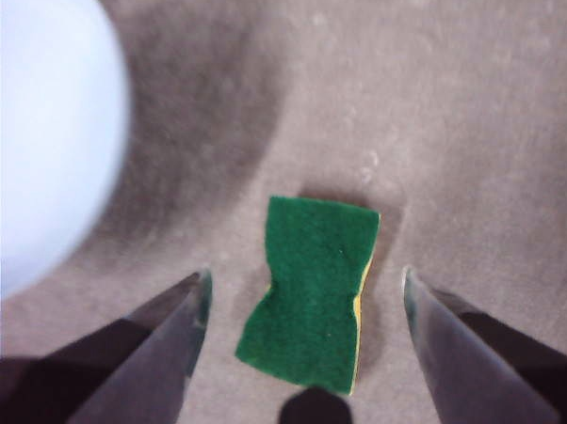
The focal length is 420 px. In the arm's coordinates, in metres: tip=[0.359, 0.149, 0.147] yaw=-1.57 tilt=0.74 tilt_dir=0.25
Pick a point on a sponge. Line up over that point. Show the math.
Sponge: at (299, 338)
Where the gripper would land: (349, 309)
Error right in the image ≈ -0.028 m
Error up in the image ≈ -0.016 m
Image right, in the arm's axes = (cos(yaw), sin(yaw)) = (cos(-1.57), sin(-1.57)) = (0.001, -1.000)
Image up, in the arm's axes = (-sin(yaw), cos(yaw)) = (1.000, 0.001)
Move = error right · image right + error up · image up = -0.028 · (0.001, -1.000) + (-0.016) · (1.000, 0.001) = (-0.016, 0.028) m
Goal = tip + move = (0.359, 0.149) + (-0.016, 0.028) = (0.343, 0.177) m
Length of the move = √((-0.016)² + 0.028²) = 0.032 m
Lined up already (within 0.02 m)? 0.032 ≥ 0.02, so no
